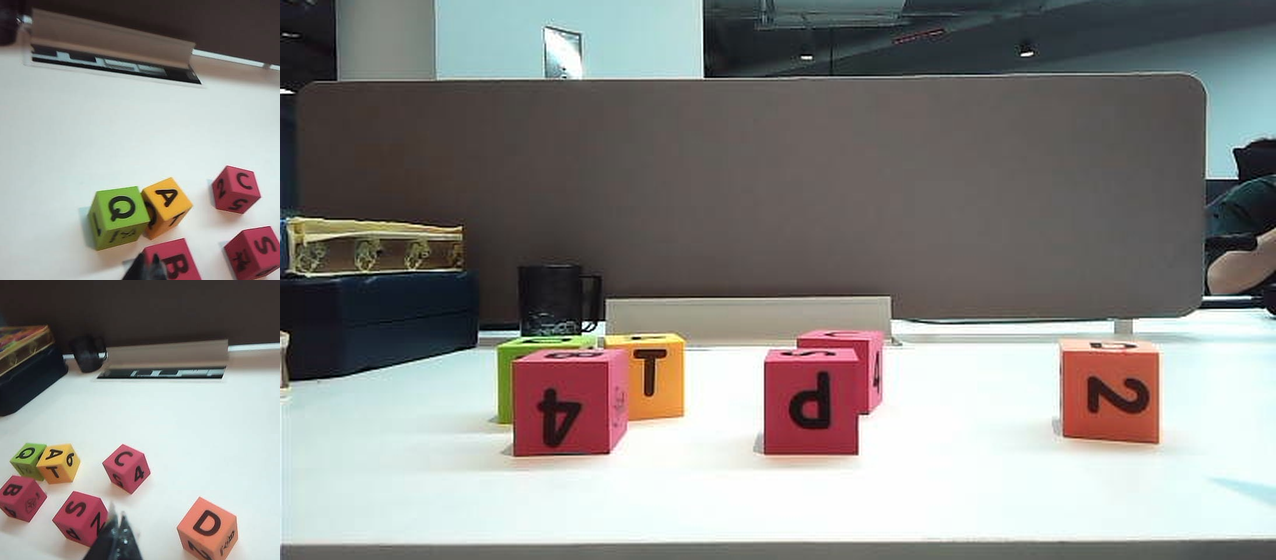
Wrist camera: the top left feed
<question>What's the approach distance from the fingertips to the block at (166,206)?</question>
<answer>20.7 centimetres</answer>
